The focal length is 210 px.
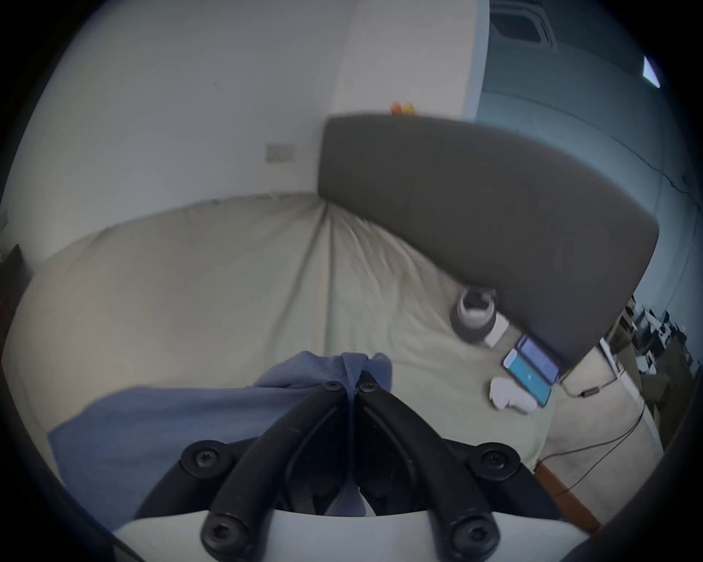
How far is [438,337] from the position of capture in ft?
1.314

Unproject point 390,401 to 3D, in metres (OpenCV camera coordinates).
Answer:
(0.016, 0.049, 0.077)

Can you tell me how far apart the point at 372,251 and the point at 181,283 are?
0.562 metres

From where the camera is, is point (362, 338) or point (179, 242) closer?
point (362, 338)

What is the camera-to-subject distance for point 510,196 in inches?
15.57

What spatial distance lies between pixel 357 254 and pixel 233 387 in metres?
0.489

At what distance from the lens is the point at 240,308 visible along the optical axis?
0.381 meters

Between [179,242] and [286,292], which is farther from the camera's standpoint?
[179,242]

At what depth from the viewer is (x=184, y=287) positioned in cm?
39.2

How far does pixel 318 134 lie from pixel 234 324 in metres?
1.151

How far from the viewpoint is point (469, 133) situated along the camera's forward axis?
42.3 centimetres

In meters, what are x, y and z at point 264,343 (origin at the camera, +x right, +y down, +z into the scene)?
(-0.151, 0.106, 0.331)

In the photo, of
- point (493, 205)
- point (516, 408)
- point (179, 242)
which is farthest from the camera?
point (179, 242)

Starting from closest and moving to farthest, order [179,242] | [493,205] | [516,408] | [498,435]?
1. [498,435]
2. [516,408]
3. [493,205]
4. [179,242]

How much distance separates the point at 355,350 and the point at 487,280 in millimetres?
429

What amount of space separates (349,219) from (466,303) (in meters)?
0.609

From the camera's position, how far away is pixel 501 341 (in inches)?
16.82

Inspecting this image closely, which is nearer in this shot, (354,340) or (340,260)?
(354,340)

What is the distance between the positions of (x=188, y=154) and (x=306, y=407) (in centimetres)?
120.1

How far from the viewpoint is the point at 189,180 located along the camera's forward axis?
0.765 m

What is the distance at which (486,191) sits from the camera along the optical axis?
44.9 cm

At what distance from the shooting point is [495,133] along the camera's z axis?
36.4 centimetres

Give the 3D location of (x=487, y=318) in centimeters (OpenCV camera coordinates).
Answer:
(28.9, 7.7, 38.0)
